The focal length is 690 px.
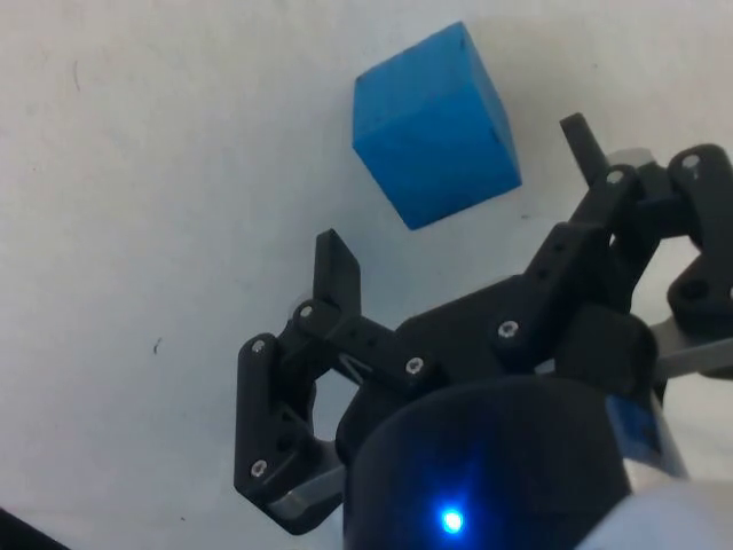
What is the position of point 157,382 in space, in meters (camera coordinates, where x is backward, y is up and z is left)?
(-0.435, -0.059, 0.131)

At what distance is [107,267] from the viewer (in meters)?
0.37

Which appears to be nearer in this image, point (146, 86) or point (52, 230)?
point (146, 86)

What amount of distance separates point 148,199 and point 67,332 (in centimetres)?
11.8

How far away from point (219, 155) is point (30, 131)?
8.2 centimetres

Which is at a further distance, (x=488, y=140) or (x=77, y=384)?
(x=77, y=384)

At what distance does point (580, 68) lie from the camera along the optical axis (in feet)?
0.94

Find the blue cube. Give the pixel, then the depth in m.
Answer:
[435, 125], 0.246 m

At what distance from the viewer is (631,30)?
0.27 metres

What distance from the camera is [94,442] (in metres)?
0.48

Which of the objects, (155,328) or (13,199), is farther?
(155,328)

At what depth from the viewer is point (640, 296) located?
377mm

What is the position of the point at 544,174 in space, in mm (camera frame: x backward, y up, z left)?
(-321, 52, -81)

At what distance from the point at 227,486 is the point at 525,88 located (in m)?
0.37

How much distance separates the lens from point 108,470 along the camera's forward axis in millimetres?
509

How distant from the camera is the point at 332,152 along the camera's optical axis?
12.38 inches

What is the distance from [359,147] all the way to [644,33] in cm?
12.3

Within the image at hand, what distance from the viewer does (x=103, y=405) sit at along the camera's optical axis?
45.2 centimetres
